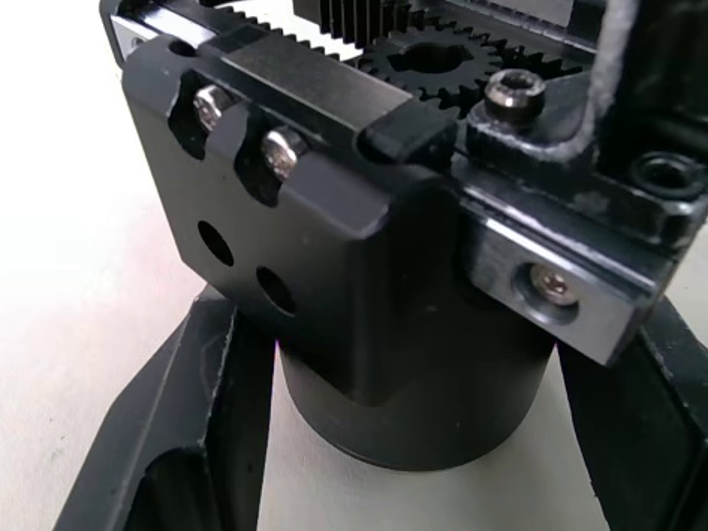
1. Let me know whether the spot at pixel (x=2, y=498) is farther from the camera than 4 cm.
yes
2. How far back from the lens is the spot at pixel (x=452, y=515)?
about 9.1 cm
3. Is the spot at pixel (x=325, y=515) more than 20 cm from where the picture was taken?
no
